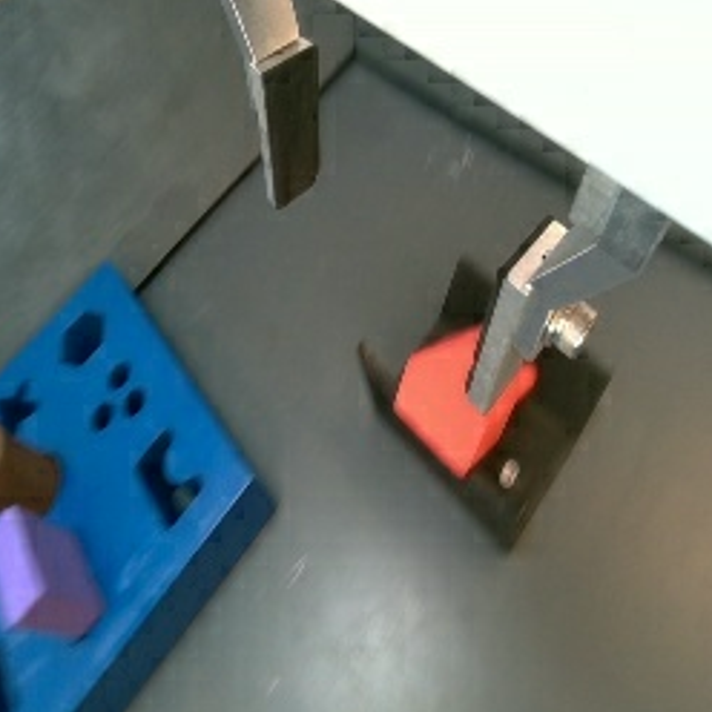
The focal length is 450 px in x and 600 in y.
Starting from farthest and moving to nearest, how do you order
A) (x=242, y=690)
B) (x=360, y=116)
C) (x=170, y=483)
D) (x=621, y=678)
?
(x=360, y=116), (x=170, y=483), (x=242, y=690), (x=621, y=678)

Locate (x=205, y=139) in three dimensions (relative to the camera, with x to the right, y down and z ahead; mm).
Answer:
(-153, -165, 453)

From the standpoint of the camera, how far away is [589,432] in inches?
12.19

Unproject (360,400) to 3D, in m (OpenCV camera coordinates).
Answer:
(0.003, 0.026, 0.354)

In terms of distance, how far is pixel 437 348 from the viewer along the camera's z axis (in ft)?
0.814

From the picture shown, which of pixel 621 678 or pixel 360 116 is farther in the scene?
pixel 360 116

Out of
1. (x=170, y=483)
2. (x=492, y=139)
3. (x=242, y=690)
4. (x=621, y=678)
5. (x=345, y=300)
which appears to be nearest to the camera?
(x=621, y=678)

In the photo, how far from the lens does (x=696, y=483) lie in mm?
285

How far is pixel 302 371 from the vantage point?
0.374m

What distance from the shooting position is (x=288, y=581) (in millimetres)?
312

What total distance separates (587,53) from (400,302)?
313mm

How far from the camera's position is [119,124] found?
0.422 metres

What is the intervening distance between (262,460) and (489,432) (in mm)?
182

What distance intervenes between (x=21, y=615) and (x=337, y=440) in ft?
0.674

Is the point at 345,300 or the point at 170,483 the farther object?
the point at 345,300

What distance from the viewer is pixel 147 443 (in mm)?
319

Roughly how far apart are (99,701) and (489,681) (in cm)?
24.1

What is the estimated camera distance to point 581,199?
95 mm

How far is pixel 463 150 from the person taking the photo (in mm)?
430

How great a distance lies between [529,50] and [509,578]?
0.267 metres

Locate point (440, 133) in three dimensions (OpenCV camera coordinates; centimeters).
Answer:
(8.4, -16.5, 44.5)

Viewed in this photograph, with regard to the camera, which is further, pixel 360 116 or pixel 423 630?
pixel 360 116

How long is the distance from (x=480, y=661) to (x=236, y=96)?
1.436 ft
